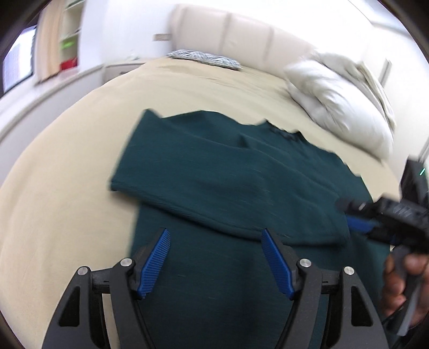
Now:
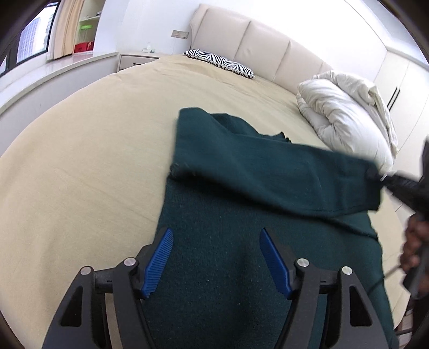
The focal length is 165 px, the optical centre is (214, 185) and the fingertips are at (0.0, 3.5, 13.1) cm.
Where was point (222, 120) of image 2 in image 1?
[198, 118]
